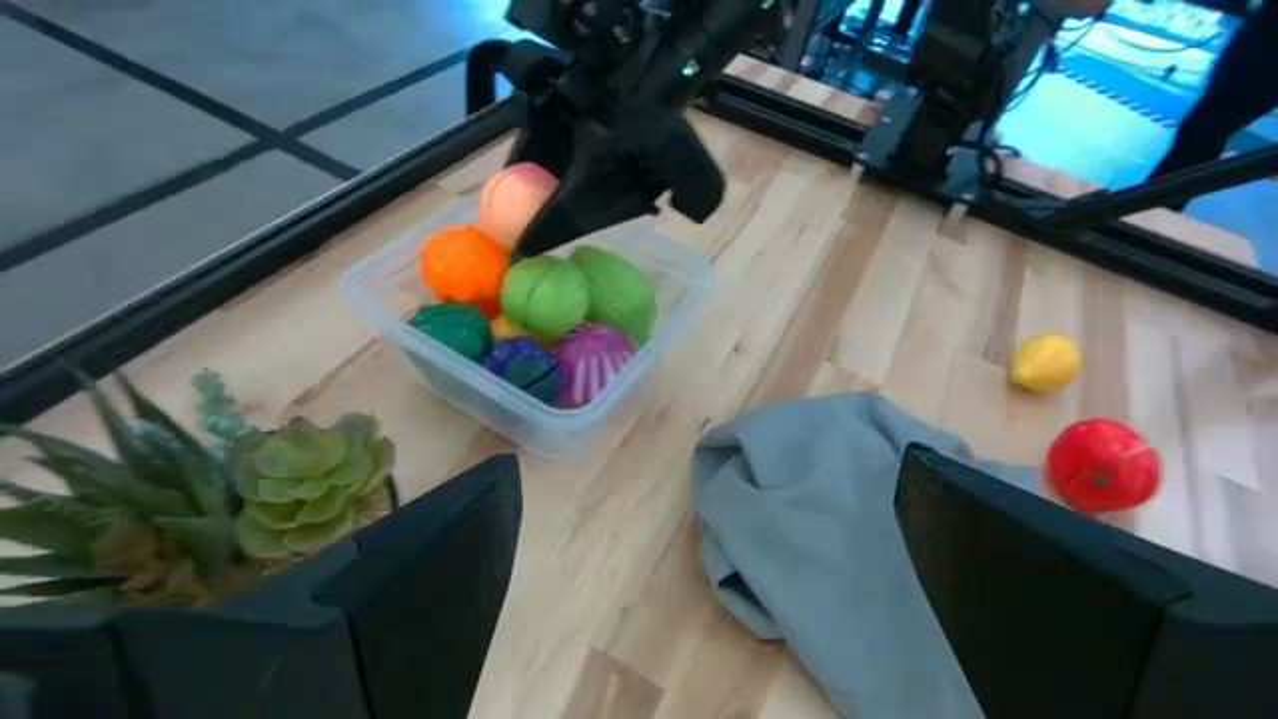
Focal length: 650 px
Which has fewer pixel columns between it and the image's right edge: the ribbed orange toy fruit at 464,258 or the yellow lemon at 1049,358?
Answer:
The yellow lemon.
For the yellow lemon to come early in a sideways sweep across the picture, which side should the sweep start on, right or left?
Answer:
Right.
